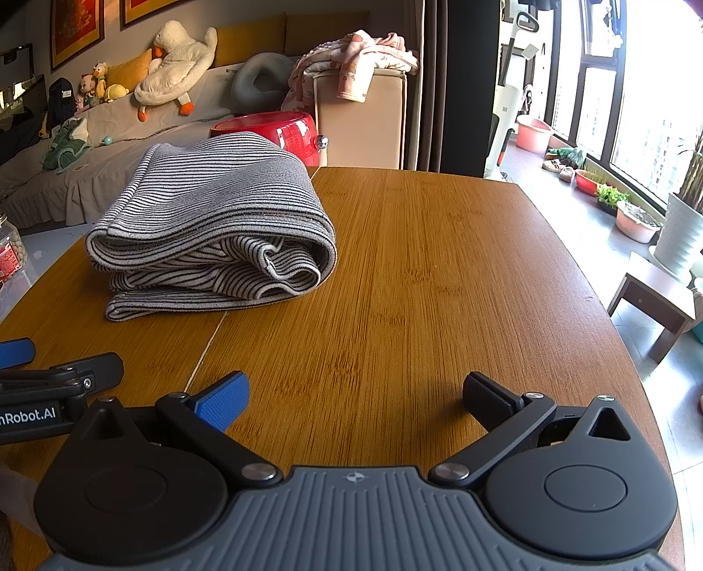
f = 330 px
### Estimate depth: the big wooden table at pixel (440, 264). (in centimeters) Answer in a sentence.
The big wooden table at pixel (440, 264) sits 23.5 cm from the camera.

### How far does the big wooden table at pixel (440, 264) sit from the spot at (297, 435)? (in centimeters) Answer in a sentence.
Taking depth into account, the spot at (297, 435) and the big wooden table at pixel (440, 264) are 15.9 cm apart.

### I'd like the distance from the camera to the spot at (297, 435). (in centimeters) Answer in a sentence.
The distance between the lens and the spot at (297, 435) is 13.4 cm.

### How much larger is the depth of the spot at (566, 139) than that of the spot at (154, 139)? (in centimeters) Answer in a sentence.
The distance from the camera to the spot at (566, 139) exceeds that to the spot at (154, 139) by 155.5 cm.

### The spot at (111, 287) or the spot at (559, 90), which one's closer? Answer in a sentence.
Weighing the spot at (559, 90) against the spot at (111, 287) for camera distance, the nearer is the spot at (111, 287).

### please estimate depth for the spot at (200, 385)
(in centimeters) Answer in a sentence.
In this image, the depth of the spot at (200, 385) is roughly 15.1 cm.

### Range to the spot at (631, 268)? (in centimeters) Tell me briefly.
The depth at the spot at (631, 268) is 79.3 cm.

